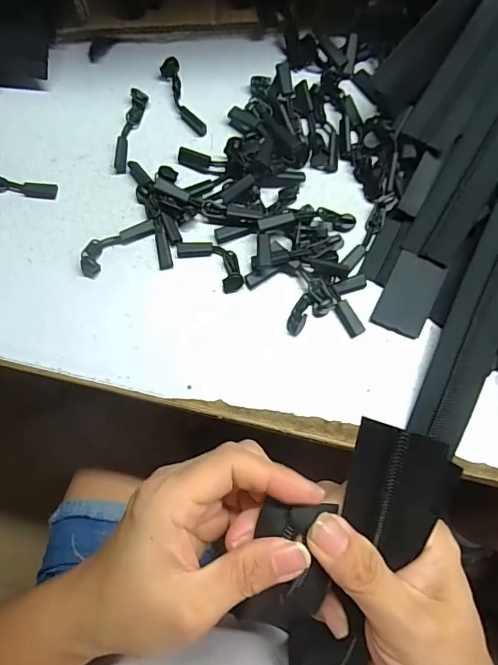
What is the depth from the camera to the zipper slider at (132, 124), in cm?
31.8
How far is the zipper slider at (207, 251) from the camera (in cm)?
29.6
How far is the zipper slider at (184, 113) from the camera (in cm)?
31.5
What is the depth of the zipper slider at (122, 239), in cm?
30.3
